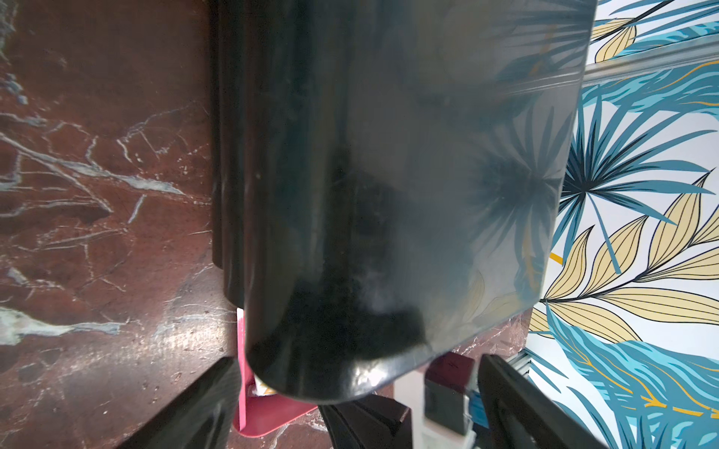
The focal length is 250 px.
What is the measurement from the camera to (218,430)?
8.2 cm

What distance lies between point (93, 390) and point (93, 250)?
0.329 ft

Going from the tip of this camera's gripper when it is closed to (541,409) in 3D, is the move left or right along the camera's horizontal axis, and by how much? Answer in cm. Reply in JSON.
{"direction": "right", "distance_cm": 4.9}

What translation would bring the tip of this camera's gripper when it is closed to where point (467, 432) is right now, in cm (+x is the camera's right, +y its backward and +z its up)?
(6.3, -4.9, -6.2)

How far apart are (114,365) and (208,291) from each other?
0.078 meters

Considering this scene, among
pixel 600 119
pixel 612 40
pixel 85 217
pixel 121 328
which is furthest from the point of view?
pixel 600 119

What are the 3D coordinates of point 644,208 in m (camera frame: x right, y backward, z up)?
(0.650, -0.568, 0.032)

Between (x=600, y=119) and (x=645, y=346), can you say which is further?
(x=600, y=119)

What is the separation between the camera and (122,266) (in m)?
0.184

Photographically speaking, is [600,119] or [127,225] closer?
[127,225]

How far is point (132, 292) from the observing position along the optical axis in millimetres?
190

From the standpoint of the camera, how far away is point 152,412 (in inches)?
8.28

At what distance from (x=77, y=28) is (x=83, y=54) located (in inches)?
0.52

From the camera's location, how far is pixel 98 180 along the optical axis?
6.70 inches

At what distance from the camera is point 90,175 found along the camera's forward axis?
0.550ft

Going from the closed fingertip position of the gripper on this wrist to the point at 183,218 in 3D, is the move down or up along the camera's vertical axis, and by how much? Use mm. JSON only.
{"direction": "up", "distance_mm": 55}

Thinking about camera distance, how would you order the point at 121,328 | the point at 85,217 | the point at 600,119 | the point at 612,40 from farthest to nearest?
1. the point at 600,119
2. the point at 612,40
3. the point at 121,328
4. the point at 85,217

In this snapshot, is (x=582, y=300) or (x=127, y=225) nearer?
(x=127, y=225)

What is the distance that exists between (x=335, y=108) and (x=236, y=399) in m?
0.104

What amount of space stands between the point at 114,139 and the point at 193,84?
0.212 ft

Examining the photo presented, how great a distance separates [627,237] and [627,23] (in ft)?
1.383

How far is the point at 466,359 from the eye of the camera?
0.159 metres

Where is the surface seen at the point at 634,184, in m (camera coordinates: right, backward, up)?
(0.642, -0.582, 0.085)

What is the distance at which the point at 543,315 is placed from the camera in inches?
28.58

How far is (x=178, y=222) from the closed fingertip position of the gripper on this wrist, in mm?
185

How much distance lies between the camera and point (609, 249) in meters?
0.612

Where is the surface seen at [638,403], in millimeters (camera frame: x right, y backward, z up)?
(636, -567, -382)
